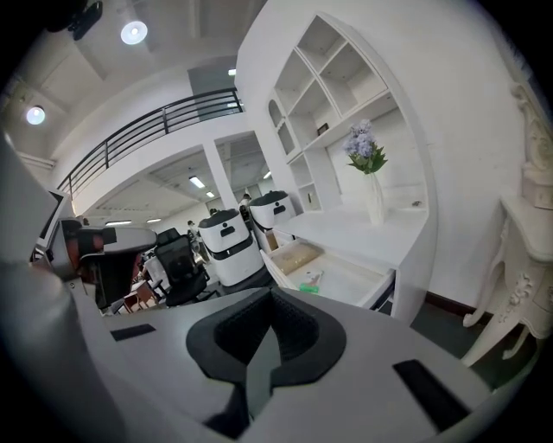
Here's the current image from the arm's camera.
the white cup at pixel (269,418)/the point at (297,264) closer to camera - White cup not visible.
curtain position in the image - No curtain visible.
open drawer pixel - (351,279)
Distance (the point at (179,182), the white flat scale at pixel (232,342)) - Not in view.
